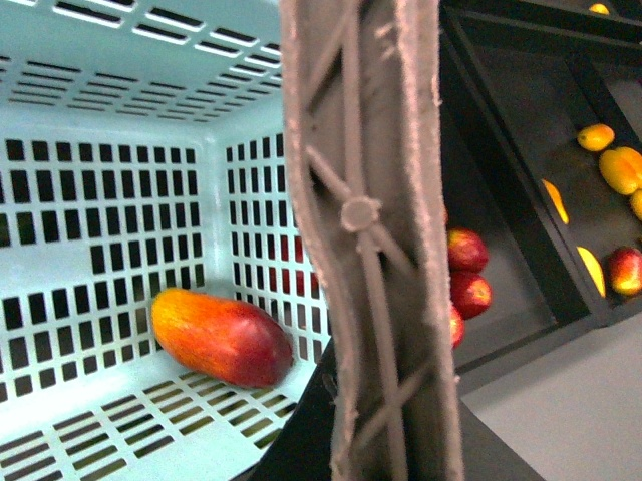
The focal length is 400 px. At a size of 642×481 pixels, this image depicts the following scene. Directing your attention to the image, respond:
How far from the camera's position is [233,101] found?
0.28 metres

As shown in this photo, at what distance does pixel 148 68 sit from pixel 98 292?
0.17m

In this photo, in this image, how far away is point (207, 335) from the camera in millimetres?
284

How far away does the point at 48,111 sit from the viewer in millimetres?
261

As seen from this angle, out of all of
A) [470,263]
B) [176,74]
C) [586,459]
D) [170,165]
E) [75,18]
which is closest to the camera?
[586,459]

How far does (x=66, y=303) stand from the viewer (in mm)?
289

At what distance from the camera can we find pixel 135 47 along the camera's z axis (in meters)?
0.20

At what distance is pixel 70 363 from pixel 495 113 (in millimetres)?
731

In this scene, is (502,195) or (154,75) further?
(502,195)

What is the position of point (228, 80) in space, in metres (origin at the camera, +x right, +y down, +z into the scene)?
(-0.057, -0.101, 0.243)

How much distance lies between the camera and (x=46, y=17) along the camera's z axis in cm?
16.4

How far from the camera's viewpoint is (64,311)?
28.8 cm

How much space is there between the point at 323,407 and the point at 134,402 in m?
0.26

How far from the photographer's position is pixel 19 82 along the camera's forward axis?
0.22m

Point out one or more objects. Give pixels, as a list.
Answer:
- brown handles (371, 230)

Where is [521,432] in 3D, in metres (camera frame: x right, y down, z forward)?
(0.039, 0.036, 0.077)

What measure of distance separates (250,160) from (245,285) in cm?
10.4

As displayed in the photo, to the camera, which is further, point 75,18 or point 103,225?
point 103,225
